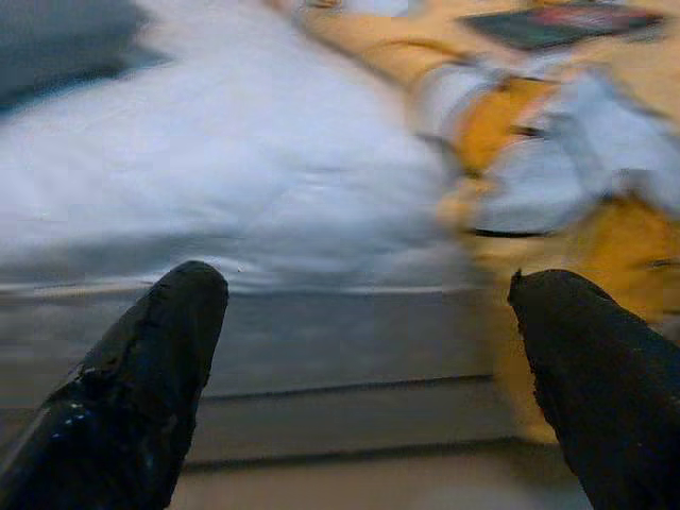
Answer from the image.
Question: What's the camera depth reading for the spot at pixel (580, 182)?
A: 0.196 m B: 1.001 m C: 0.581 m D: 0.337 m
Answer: D

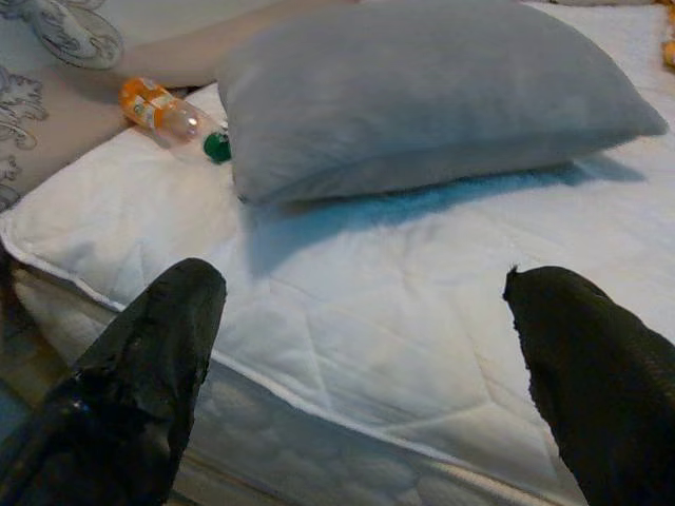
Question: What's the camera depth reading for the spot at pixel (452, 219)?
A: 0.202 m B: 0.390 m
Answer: B

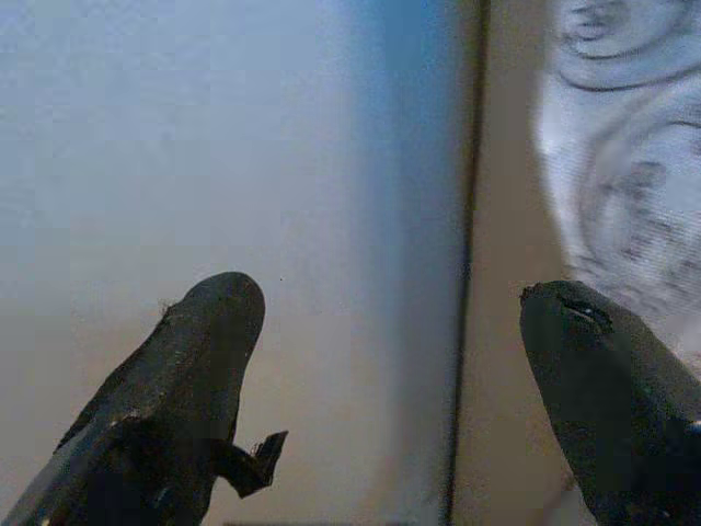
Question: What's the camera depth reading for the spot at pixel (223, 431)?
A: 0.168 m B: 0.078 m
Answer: B

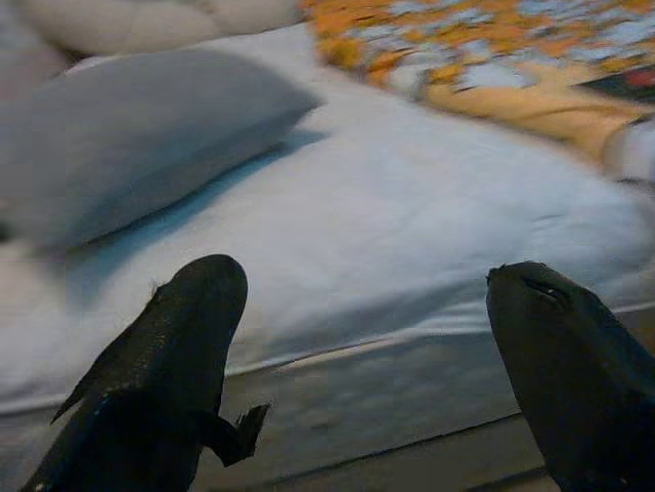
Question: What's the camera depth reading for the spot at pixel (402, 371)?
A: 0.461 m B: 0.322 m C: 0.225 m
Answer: A

